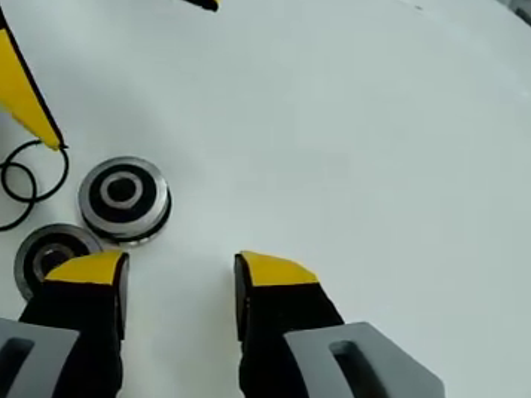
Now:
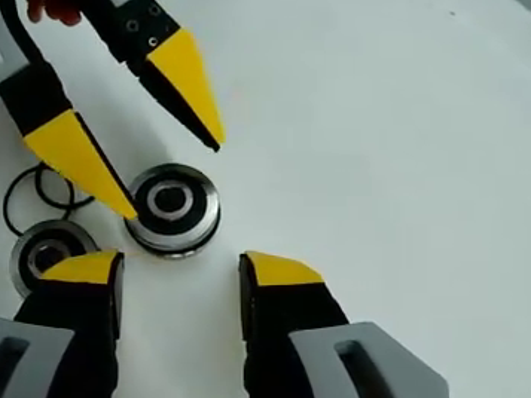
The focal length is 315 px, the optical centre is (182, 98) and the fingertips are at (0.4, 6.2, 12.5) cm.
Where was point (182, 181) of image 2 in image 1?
[133, 173]
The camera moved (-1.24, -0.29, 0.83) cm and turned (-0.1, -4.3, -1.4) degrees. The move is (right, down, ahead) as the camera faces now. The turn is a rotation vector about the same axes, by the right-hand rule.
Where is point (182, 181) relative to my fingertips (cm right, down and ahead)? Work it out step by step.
Same point in image 1: (133, 173)
Lens distortion: small
Without the rotation = (133, 173) rotated by (0.1, 4.3, 1.4) degrees = (155, 171)
Disparity in x = 155 - 182 = -27 px
Pixels from centre = 155 - 182 = -27 px
Depth = (focal length * move right - pixels from centre * move ahead) / disparity = (315 * (-1.24) - (-27) * 0.83) / (-27) = (-390.6 - (-22.41)) / (-27) = -368.19 / (-27) = 13.6 cm
Right of the camera = (x - centre x) * depth / focal length = (182 - 182) * 13.6 / 315 = 0.0 cm
Down from the camera = (y - centre y) * depth / focal length = (181 - 98) * 13.6 / 315 = 3.6 cm
From the fingertips = (right, down, depth) - fingertips = (0.0, 3.6, 13.6) - (0.4, 6.2, 12.5) = (-0.4, -2.6, 1.1) cm
Between the fingers? no
